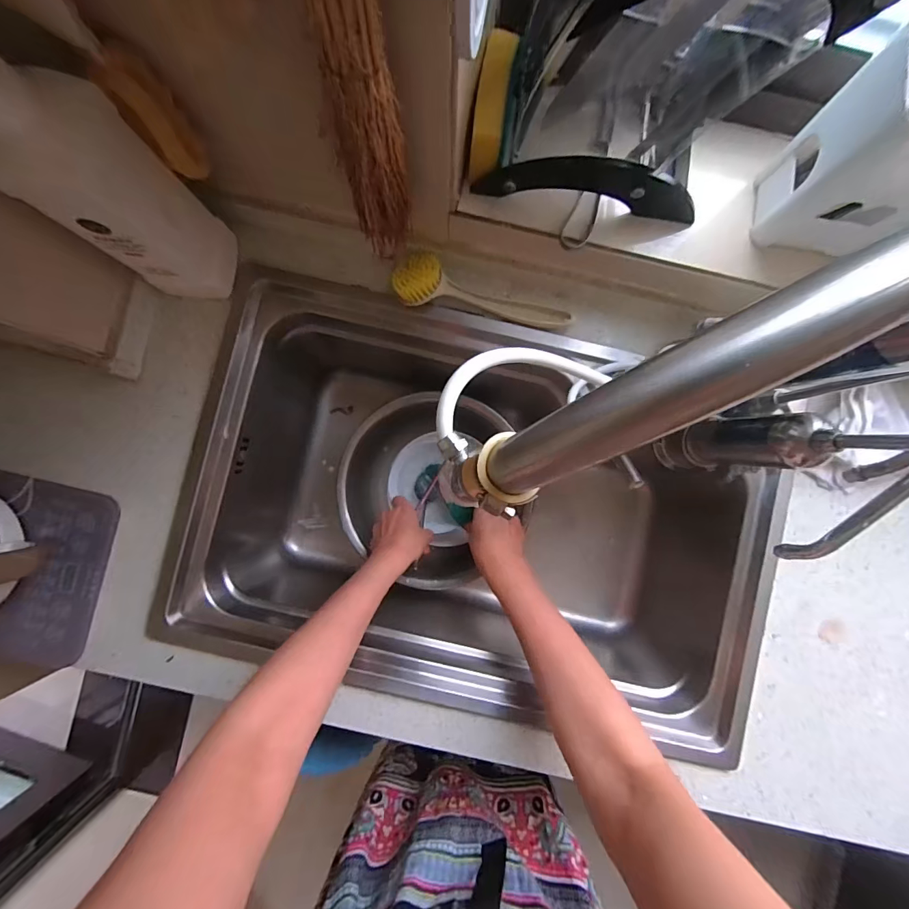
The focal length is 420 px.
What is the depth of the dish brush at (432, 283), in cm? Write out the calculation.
Opposite edges: (390, 283), (571, 315)
Real size across the view ≈ 20.6 cm
Size in the image = sqrt((571 - 390)^2 + (315 - 283)^2) = 184 px
Depth = focal length * real size / size in the image = 420 * 20.6 / 184 = 47.0 cm
